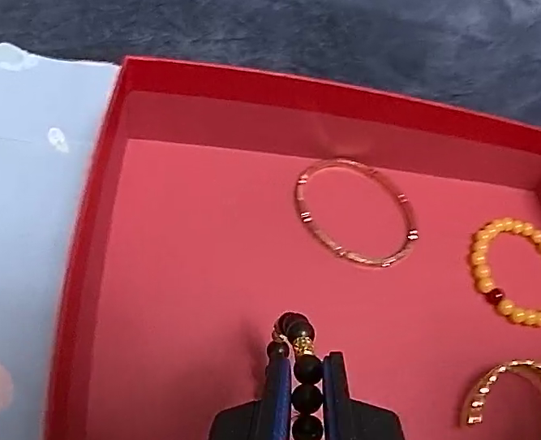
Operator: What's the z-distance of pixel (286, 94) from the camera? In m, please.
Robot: 0.214 m
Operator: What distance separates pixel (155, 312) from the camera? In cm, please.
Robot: 18.5 cm
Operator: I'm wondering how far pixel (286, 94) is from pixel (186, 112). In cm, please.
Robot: 4.6 cm
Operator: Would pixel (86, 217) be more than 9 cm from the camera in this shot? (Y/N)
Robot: Y
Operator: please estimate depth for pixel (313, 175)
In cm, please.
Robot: 24.0 cm
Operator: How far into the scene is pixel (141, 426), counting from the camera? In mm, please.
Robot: 159 mm
